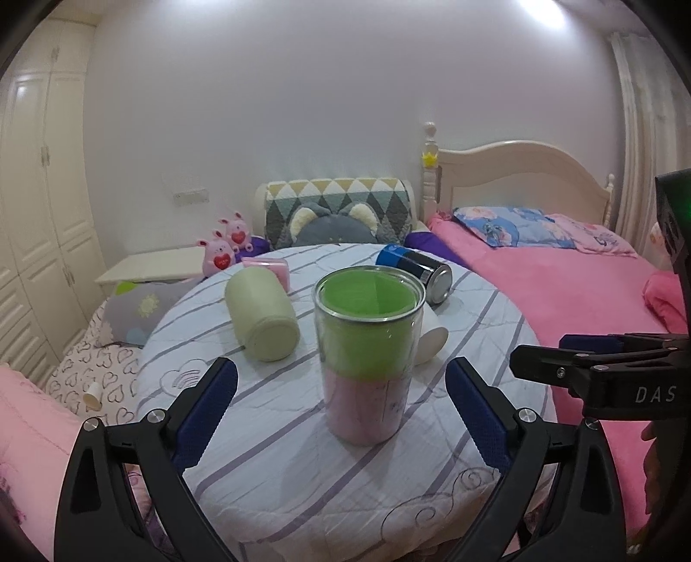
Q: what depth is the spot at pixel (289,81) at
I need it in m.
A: Around 1.002 m.
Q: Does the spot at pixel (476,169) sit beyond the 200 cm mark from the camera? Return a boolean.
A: False
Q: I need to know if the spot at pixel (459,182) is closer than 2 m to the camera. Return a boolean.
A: True
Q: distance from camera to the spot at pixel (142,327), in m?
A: Around 0.870 m.
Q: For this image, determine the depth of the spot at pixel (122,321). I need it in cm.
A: Around 87.2 cm.
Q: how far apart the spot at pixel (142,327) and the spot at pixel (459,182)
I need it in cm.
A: Around 164.8 cm.
